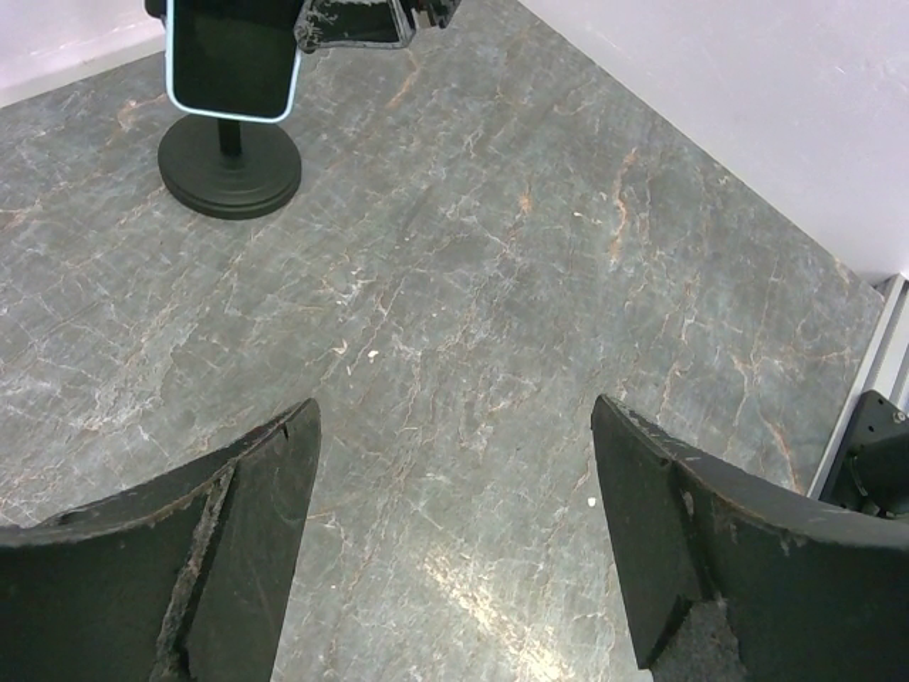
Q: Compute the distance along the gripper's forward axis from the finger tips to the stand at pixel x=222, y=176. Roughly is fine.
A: 31cm.
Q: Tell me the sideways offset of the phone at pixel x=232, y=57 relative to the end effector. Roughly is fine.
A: Roughly 14cm to the left for the phone at pixel x=232, y=57.
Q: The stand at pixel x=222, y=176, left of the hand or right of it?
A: Looks like left.
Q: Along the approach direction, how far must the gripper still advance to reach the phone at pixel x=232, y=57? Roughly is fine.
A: Something like 27cm.
